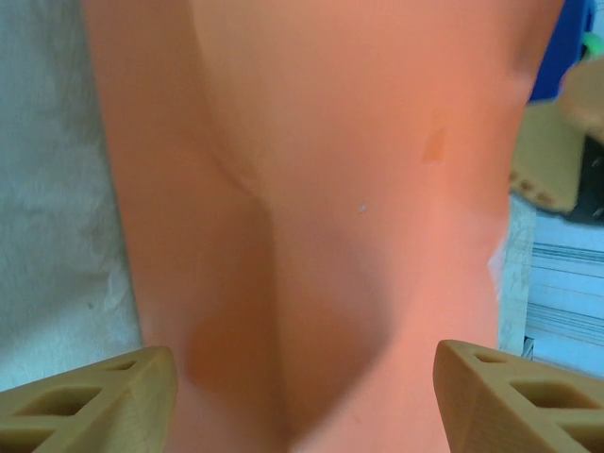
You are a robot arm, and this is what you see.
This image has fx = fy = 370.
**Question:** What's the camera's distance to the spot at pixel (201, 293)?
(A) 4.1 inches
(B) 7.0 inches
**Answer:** A

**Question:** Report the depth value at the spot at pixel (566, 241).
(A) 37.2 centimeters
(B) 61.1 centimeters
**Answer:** B

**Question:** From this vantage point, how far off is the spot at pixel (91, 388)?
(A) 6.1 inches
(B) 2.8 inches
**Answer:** B

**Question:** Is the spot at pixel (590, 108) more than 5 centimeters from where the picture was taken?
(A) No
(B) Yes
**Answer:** B

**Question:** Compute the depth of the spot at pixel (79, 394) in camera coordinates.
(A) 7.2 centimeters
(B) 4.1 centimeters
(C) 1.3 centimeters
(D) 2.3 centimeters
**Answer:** A

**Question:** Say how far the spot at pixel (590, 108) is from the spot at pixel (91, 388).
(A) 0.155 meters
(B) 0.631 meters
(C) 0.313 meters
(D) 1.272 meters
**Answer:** A

